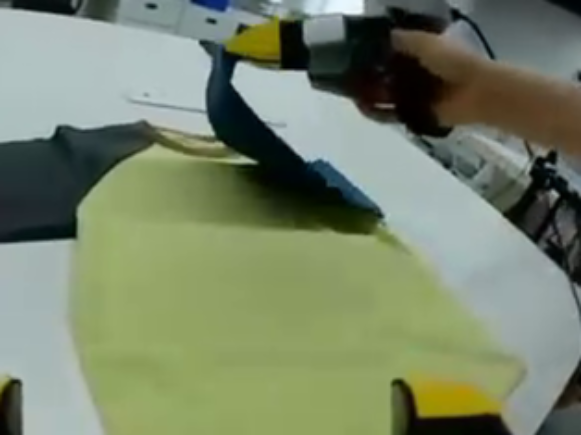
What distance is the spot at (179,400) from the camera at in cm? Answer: 20.1 cm
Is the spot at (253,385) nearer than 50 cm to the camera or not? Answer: yes
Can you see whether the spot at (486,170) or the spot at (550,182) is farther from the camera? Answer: the spot at (486,170)
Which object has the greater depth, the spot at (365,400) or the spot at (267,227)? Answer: the spot at (267,227)
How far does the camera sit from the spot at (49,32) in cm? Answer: 69.1 cm
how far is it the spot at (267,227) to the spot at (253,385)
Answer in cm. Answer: 17.9 cm
